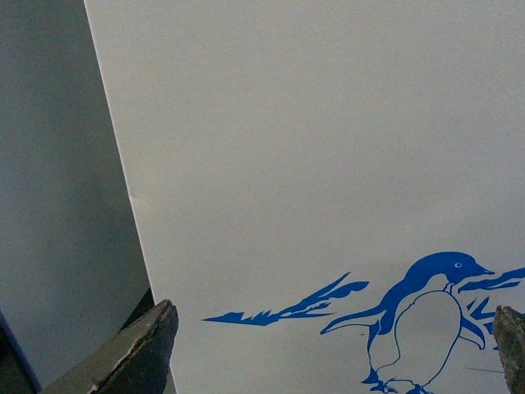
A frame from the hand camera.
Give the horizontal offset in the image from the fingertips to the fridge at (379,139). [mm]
right: 32mm
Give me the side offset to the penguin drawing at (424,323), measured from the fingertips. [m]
right: 0.071m
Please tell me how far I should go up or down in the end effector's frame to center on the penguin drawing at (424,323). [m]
down: 0.107m
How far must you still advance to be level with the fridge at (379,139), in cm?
11.9cm
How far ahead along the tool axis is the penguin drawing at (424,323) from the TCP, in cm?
11.3cm
